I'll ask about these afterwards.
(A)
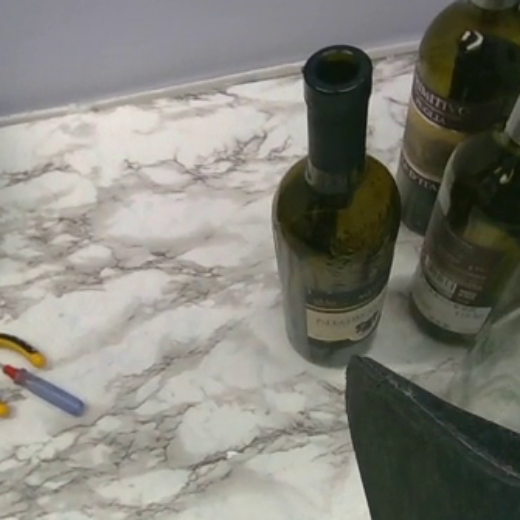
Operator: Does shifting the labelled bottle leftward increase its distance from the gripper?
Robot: no
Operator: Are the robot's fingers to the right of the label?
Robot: no
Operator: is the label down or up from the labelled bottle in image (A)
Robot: down
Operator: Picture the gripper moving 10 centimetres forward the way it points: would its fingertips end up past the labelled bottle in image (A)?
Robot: no
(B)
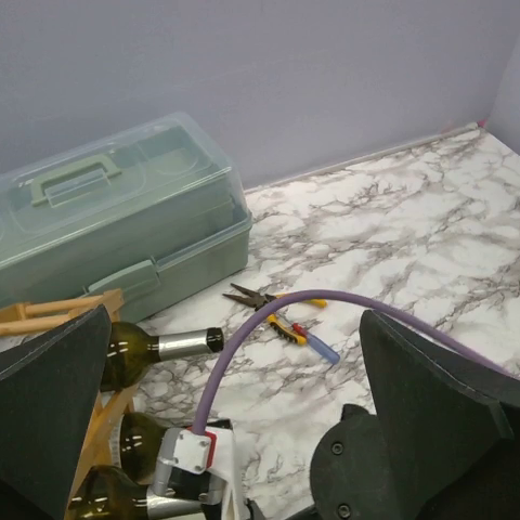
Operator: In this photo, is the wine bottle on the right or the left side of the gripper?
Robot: left
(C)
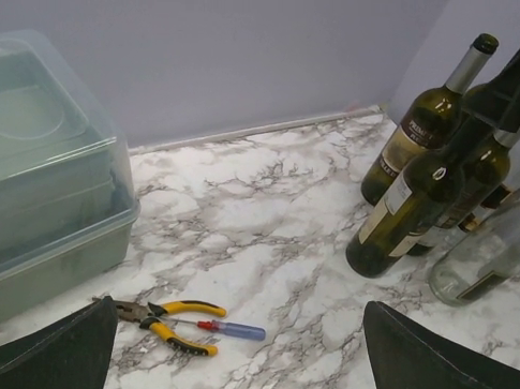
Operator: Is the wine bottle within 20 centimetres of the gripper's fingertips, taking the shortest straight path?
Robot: no
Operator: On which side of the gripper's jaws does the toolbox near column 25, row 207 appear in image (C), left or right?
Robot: left
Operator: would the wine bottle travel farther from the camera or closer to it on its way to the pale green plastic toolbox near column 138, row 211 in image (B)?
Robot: farther
